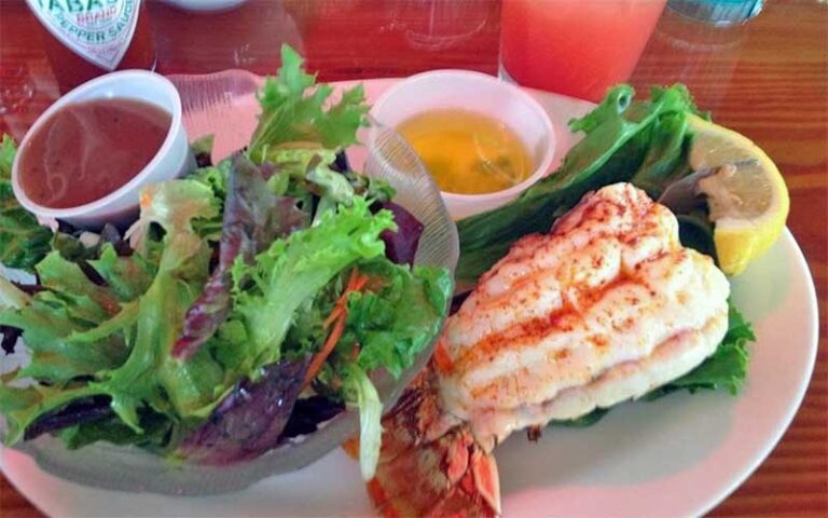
How far from the camera would you say the lemon wedge at (x=739, y=193) is?
(A) 10.0 inches
(B) 17.8 inches
(B) 17.8 inches
How far from the camera would you say the white ramekin at (x=479, y=103) is?
(A) 30.9 inches
(B) 20.0 inches
(B) 20.0 inches
How far from the camera would you say the melted butter at (x=468, y=151) is?
(A) 10.2 inches
(B) 19.8 inches
(C) 38.4 inches
(D) 5.3 inches
(B) 19.8 inches
